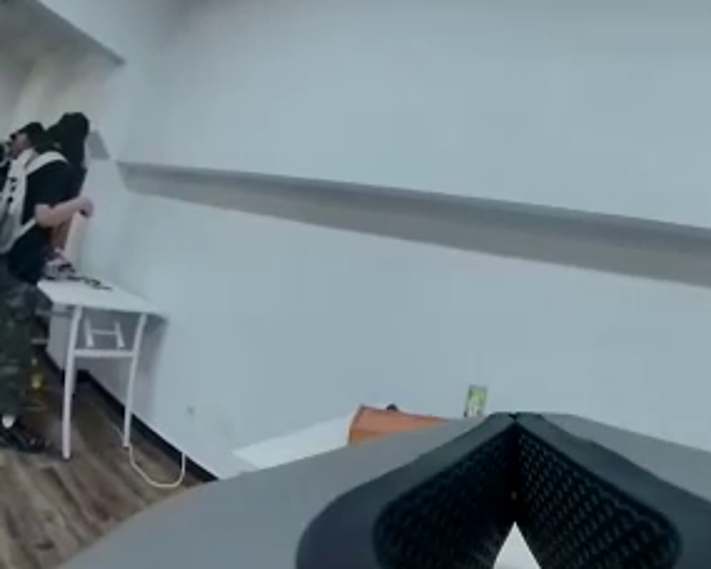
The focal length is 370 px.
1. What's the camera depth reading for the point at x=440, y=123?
About 126 cm.
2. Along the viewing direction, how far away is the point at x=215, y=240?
Somewhere near 206 cm.
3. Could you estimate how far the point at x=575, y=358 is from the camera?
Somewhere near 108 cm.
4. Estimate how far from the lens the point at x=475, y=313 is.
128 cm, roughly.
